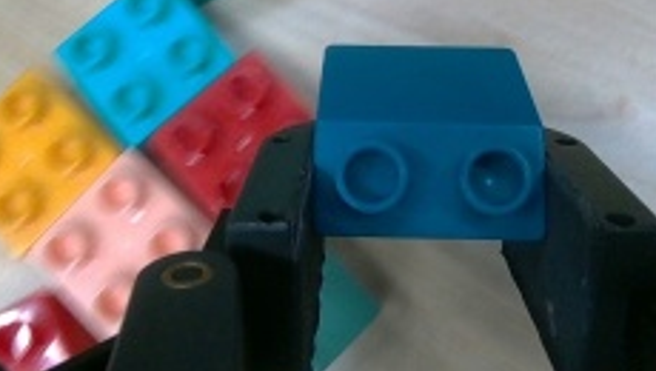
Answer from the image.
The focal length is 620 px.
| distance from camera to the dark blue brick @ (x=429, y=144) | 8.9 cm |
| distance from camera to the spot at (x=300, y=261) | 7.8 cm |
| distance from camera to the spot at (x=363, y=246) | 15.2 cm |
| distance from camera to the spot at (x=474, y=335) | 14.7 cm |
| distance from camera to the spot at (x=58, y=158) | 14.2 cm |
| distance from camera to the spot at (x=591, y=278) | 7.5 cm |
